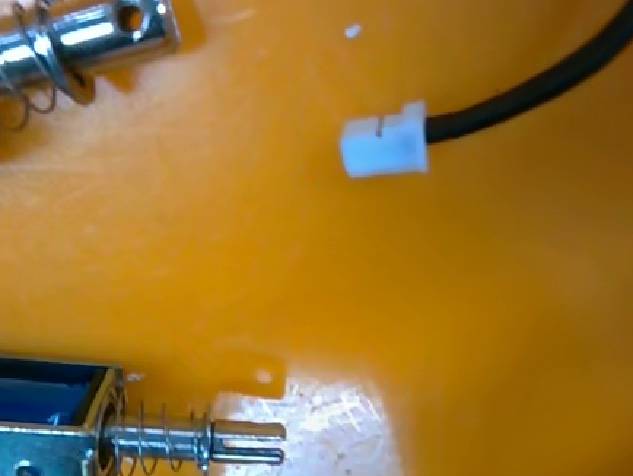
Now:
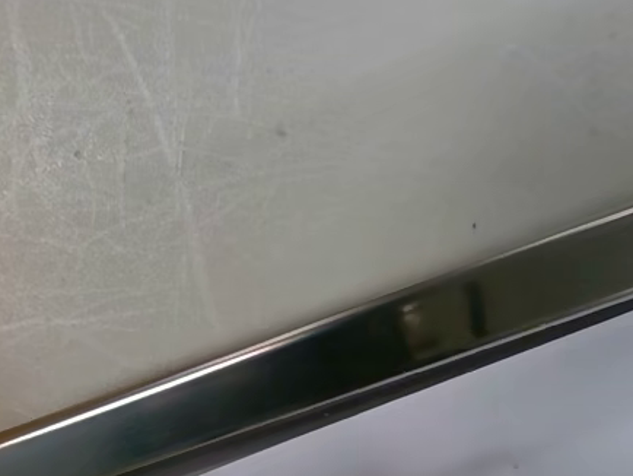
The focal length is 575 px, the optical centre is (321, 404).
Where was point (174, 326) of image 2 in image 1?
out of view
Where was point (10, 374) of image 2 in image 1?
out of view
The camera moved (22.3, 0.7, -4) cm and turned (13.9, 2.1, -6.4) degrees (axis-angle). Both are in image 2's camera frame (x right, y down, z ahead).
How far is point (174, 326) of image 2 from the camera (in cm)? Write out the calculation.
Same point in image 1: out of view, so can't triangulate
Depth by eye ≈ 11.3 cm
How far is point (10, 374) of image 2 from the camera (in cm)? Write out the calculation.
Same point in image 1: out of view, so can't triangulate
Depth by eye ≈ 11.6 cm
